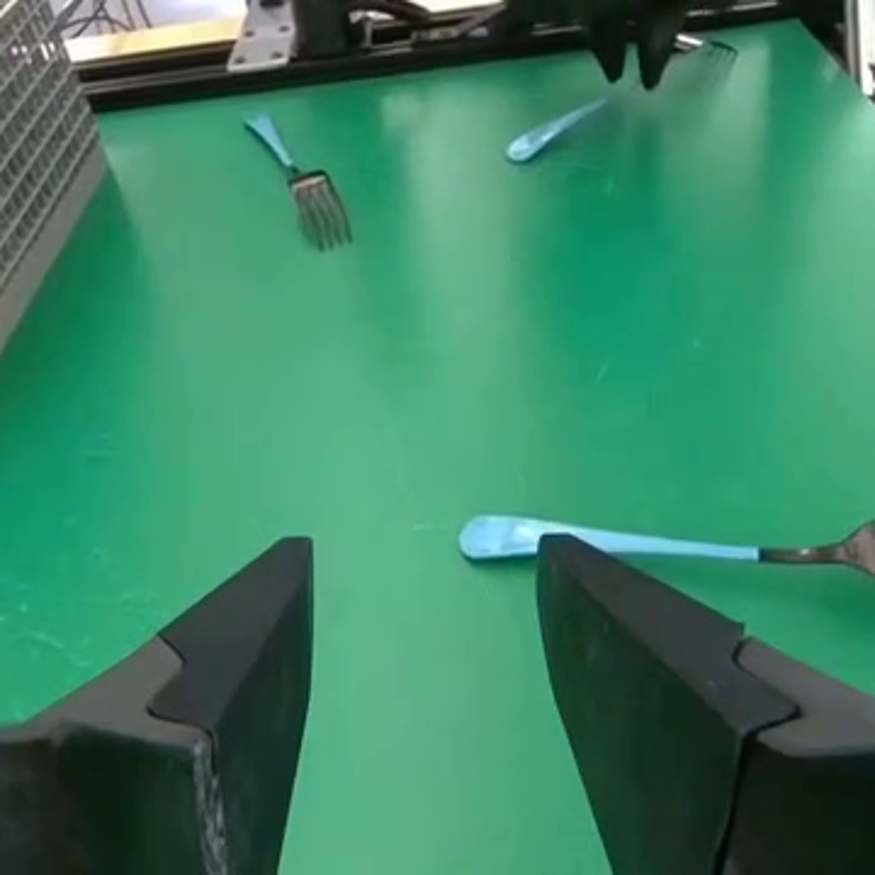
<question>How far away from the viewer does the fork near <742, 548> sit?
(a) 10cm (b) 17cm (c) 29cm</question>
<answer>(c)</answer>
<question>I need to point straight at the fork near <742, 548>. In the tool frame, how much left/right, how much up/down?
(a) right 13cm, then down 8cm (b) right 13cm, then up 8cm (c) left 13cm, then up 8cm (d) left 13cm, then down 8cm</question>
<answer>(a)</answer>
